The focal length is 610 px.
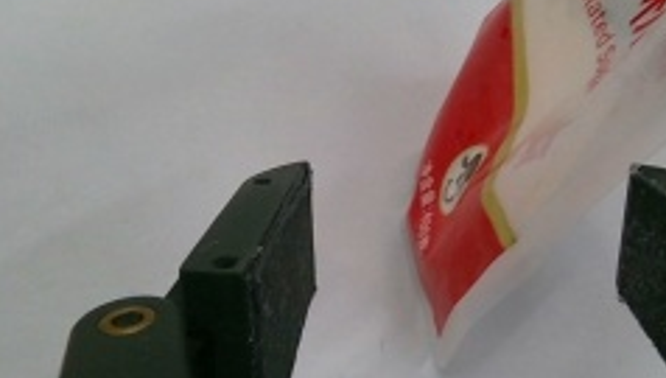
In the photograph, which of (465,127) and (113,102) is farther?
(113,102)

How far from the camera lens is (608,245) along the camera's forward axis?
21.4 centimetres

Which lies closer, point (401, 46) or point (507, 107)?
point (507, 107)

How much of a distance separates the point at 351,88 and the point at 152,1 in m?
0.08

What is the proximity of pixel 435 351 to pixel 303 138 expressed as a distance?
8.3 centimetres

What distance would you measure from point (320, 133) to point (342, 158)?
0.041 feet

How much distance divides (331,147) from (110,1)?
0.09 metres

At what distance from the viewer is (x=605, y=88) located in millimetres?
117

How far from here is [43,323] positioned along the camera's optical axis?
0.529 feet

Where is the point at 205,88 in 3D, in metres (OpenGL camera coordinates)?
(-0.042, 0.034, -0.212)

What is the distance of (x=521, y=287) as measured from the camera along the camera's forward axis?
19.6 cm

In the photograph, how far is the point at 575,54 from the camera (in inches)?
5.61

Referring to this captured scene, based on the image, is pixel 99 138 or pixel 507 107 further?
pixel 99 138

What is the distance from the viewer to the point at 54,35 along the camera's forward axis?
210 millimetres

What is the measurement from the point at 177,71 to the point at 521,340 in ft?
0.47

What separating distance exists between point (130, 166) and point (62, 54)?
4.8 centimetres

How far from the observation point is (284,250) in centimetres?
9.2

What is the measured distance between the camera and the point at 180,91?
0.21 meters

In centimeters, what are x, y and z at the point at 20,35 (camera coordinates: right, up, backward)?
(-9.9, 4.9, -20.7)

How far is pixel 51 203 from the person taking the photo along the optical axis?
179 millimetres

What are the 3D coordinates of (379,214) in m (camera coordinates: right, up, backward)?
(0.016, -0.008, -0.199)

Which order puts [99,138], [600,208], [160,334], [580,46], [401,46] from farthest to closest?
[401,46]
[600,208]
[99,138]
[580,46]
[160,334]

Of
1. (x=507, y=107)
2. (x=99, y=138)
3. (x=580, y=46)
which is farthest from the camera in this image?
(x=99, y=138)
